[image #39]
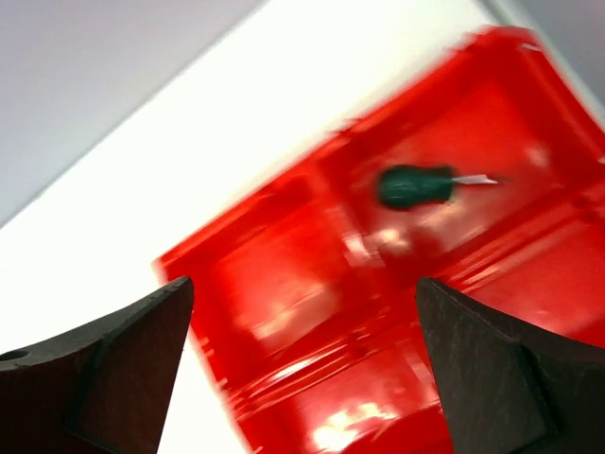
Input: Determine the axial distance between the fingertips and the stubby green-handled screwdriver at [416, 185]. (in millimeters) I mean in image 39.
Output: Approximately 147 mm
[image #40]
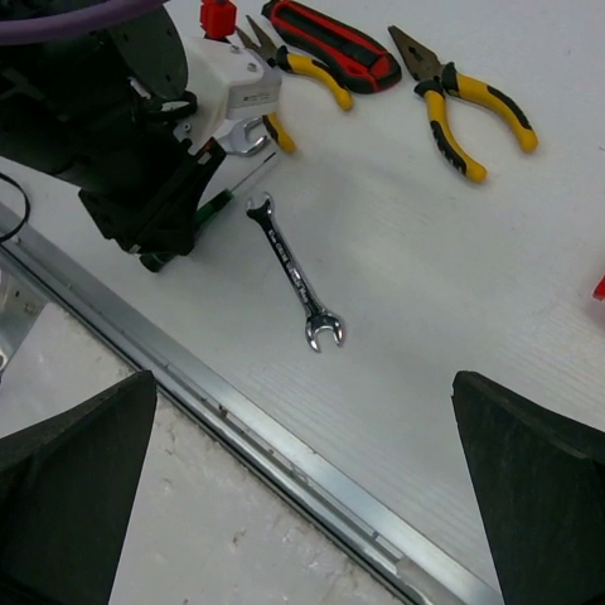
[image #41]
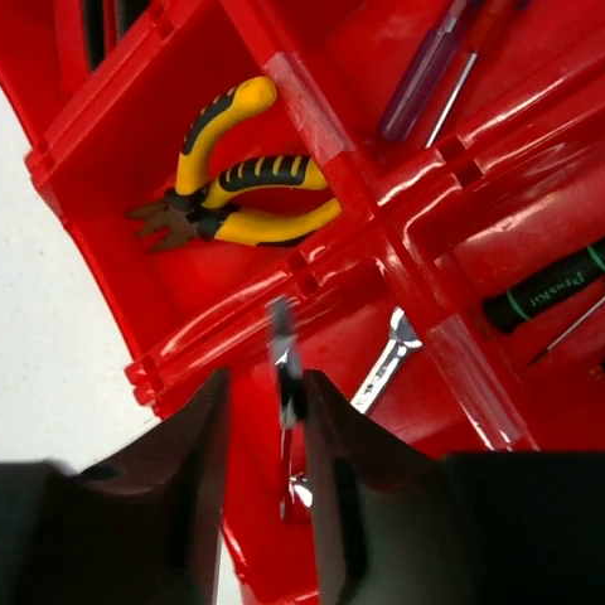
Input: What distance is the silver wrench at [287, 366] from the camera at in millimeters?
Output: Approximately 144 mm
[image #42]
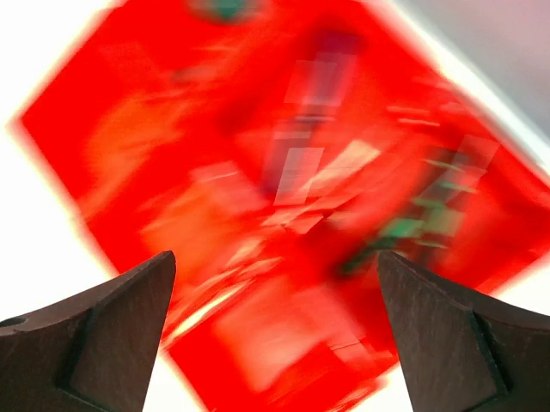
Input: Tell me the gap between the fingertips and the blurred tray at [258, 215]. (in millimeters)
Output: Approximately 106 mm
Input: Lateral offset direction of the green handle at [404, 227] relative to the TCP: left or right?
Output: Right
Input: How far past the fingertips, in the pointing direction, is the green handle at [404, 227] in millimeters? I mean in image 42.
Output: Approximately 99 mm
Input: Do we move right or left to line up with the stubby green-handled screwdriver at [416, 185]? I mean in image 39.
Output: Right
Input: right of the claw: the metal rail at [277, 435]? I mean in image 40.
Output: Nope
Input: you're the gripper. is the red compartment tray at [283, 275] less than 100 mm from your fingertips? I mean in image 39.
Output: Nope
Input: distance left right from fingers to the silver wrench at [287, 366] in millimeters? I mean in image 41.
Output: 7 mm to the right
